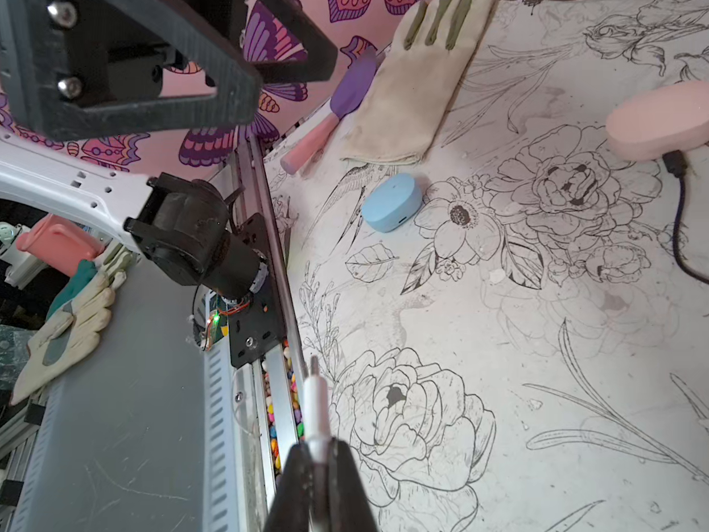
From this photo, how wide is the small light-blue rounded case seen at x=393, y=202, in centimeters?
Looks like 5.6 centimeters.

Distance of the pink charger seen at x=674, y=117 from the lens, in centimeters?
Somewhere near 24.3 centimeters.

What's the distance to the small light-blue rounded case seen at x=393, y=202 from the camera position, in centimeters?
The depth is 35.8 centimeters.

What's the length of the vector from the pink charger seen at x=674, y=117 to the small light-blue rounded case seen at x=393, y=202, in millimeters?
Around 198 millimeters, point to point.

